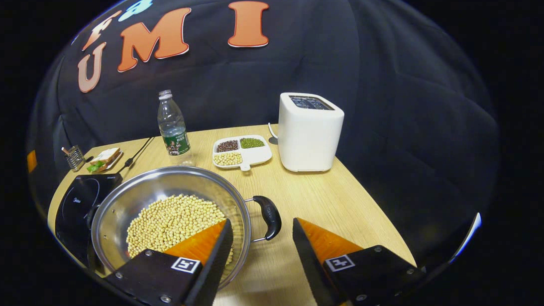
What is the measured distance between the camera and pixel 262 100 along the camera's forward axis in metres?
0.64

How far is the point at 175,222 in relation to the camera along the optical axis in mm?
219

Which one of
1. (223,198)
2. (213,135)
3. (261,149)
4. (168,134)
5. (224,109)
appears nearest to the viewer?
(223,198)

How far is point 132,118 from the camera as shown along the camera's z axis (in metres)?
0.49

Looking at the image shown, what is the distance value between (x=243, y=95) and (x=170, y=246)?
62.1 cm

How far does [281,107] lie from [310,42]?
44.1 centimetres

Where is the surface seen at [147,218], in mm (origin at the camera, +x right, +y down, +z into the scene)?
(-234, 144, 208)

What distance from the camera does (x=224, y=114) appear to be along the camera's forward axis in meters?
0.64

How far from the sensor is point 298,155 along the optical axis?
1.086ft

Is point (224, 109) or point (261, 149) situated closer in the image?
point (261, 149)

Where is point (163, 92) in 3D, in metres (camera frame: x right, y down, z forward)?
(-0.225, -0.145, 0.254)

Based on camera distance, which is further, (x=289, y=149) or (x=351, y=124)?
(x=351, y=124)

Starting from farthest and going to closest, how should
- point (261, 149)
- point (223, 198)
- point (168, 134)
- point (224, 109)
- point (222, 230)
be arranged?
point (224, 109)
point (261, 149)
point (168, 134)
point (223, 198)
point (222, 230)

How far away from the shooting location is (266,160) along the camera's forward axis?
0.38 meters

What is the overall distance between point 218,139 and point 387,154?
0.71 m

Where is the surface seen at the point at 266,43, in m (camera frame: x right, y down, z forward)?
(-0.013, -0.496, 0.495)

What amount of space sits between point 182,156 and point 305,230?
32.5 cm

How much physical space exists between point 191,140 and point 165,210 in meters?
0.34

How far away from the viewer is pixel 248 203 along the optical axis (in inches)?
11.10

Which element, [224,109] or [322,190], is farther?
[224,109]

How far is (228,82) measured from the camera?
56.5 centimetres

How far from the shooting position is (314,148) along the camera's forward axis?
319mm

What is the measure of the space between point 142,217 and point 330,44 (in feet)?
2.98
